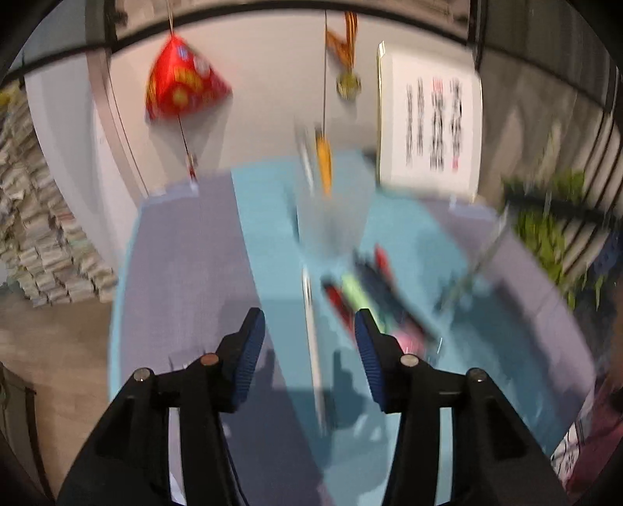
Query: Need depth of the white pen at (312, 331) from the camera.
Result: 208 mm
Query: Report the depth value at the spot at (322, 377).
Result: 180 mm
Query: Estimate the camera's range to the spot at (252, 391).
Result: 169 mm
Query: What is the depth value of the cup at (331, 222)?
Result: 212 mm
Query: How far into the scene is the spot at (141, 138), counting from the camera?
Result: 431 mm
Query: i need the depth for the spot at (252, 253)
Result: 267 mm
Query: ok so the spot at (360, 362) and the spot at (229, 159), which one is further away from the camera in this shot
Result: the spot at (229, 159)
Query: How far is the spot at (261, 198) from me, looking through this camera?
Result: 336 mm
